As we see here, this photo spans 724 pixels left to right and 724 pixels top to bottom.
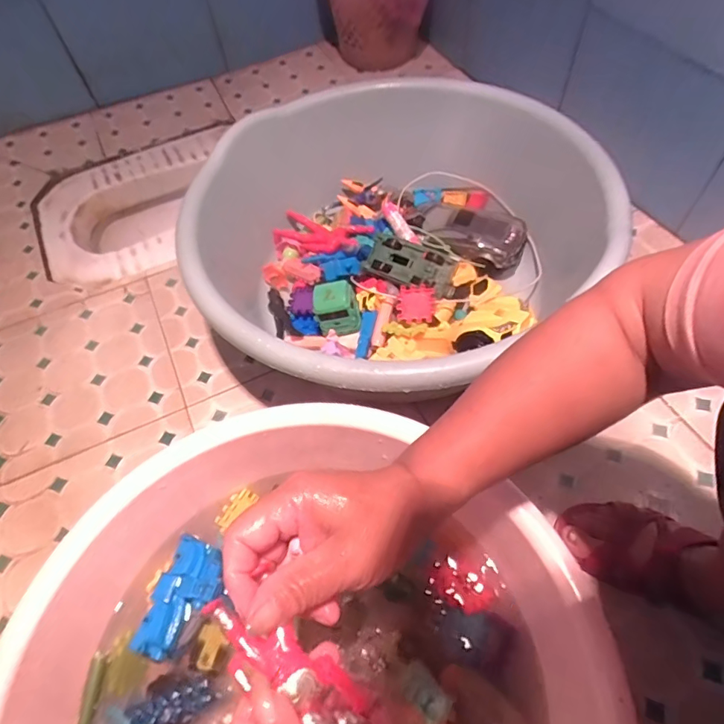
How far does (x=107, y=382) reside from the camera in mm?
737

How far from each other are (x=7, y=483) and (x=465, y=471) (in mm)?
675

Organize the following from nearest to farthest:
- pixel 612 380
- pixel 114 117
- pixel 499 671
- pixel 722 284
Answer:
pixel 722 284, pixel 612 380, pixel 499 671, pixel 114 117

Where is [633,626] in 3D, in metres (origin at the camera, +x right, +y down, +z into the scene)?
(0.292, 0.284, 0.510)

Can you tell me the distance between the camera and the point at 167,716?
1.424 feet

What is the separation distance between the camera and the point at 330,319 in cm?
70.0

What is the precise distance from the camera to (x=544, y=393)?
28.9 cm

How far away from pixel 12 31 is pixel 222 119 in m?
0.449

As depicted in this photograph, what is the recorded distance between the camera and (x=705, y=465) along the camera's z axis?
601 millimetres

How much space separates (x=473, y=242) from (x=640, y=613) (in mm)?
545

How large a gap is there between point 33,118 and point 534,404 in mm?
1389

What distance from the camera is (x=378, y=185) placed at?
0.873 metres

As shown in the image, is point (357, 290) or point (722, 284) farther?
point (357, 290)

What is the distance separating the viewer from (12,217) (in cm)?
97.8

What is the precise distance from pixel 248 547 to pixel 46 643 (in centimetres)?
30.9

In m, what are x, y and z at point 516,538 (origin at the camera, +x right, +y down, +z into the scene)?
(0.147, 0.168, 0.450)

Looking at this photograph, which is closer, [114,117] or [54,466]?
[54,466]

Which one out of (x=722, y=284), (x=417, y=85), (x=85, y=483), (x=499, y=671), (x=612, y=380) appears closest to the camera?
(x=722, y=284)

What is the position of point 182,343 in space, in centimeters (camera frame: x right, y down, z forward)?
(-29.2, -3.1, 77.3)

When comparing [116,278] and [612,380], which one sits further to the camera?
[116,278]

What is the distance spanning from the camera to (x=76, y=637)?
1.430ft

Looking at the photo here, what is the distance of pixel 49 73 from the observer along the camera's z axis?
109.4 cm

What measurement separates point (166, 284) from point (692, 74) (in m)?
0.911
